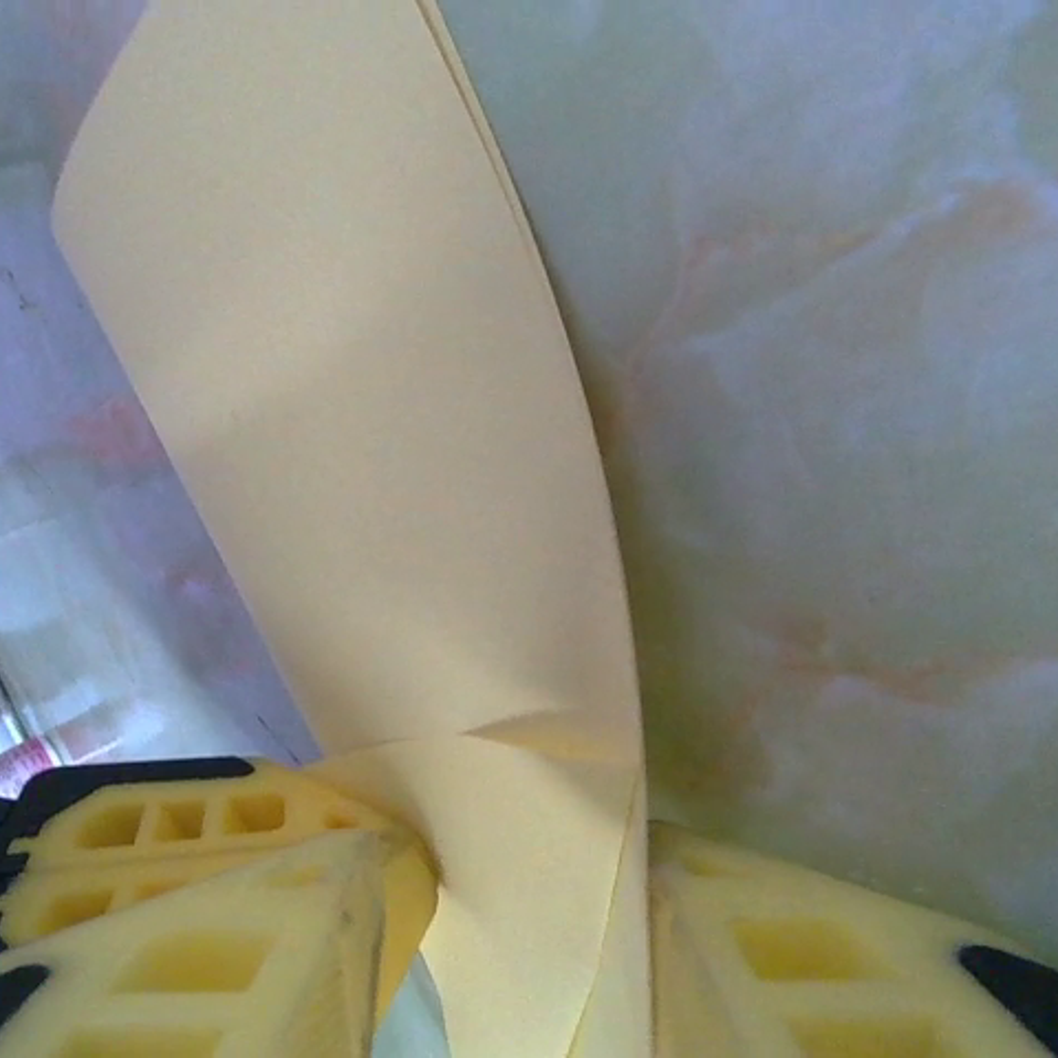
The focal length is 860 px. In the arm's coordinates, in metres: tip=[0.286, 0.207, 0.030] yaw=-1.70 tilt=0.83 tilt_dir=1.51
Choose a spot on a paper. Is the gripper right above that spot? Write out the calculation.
Paper: at (294, 236)
Where the gripper would land: (601, 789)
Error right in the picture ≈ -0.053 m
Error up in the picture ≈ 0.059 m
Picture right, in the arm's axes = (cos(yaw), sin(yaw)) = (cos(-1.70), sin(-1.70)) = (-0.129, -0.992)
Picture up, in the arm's axes = (-sin(yaw), cos(yaw)) = (0.992, -0.129)
Move = error right × picture right + error up × picture up = -0.053 × (-0.129, -0.992) + 0.059 × (0.992, -0.129) = (0.065, 0.045) m
Goal = tip + move = (0.286, 0.207) + (0.065, 0.045) = (0.351, 0.252) m
Distance to move = √(0.065² + 0.045²) = 0.079 m
Lined up (within 0.02 m)? 0.079 ≥ 0.02, so no
